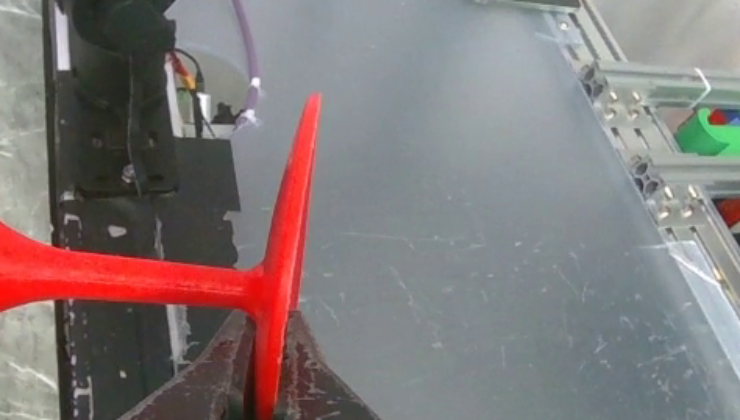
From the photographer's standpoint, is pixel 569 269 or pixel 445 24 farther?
pixel 445 24

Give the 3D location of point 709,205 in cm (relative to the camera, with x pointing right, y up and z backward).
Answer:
(31.8, 0.3, -67.0)

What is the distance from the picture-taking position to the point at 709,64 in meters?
1.77

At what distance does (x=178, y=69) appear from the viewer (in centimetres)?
53.1

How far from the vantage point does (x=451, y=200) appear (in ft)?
1.82

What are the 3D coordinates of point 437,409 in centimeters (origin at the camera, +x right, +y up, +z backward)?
(4.4, -13.2, -44.4)

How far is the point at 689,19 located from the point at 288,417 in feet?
5.50

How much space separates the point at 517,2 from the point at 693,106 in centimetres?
21.6

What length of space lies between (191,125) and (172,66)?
0.192 feet

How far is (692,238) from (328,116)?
0.35 m

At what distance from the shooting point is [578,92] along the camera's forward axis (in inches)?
27.69

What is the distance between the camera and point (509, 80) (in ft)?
2.21

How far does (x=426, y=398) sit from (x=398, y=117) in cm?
24.9

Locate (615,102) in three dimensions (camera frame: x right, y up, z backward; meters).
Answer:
(0.243, 0.106, -0.705)

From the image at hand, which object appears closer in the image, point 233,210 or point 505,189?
point 233,210

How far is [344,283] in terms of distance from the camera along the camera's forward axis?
472mm

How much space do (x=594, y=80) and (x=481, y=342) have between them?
0.34 metres

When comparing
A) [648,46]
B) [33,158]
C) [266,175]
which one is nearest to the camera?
[33,158]

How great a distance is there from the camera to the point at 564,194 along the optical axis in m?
0.61

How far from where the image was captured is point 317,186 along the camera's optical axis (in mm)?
514

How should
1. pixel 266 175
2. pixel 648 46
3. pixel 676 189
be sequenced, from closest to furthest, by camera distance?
pixel 266 175, pixel 676 189, pixel 648 46

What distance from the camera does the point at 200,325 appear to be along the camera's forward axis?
41.5cm

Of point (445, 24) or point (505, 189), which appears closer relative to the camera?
point (505, 189)
